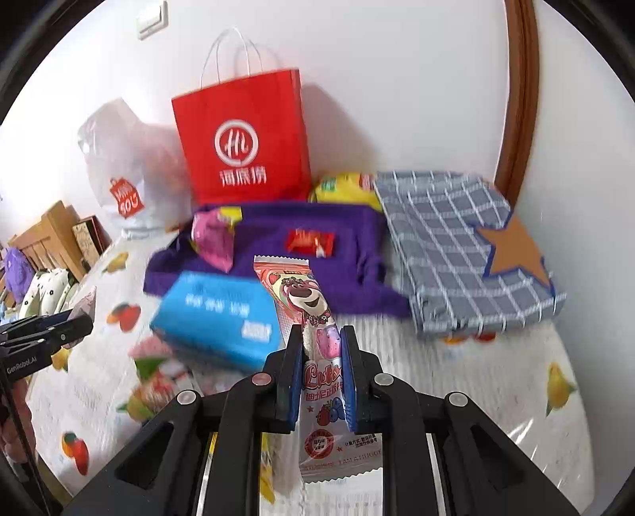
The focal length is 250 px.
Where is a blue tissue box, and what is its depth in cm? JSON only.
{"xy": [223, 318], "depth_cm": 21.2}
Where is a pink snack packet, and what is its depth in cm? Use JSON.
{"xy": [331, 452], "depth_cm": 7.8}
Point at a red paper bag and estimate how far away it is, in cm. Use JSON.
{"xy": [241, 129], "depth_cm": 34.2}
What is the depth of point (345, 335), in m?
0.104
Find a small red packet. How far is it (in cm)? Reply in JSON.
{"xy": [309, 242], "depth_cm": 35.1}
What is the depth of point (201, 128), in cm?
33.7
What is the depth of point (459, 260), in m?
0.303
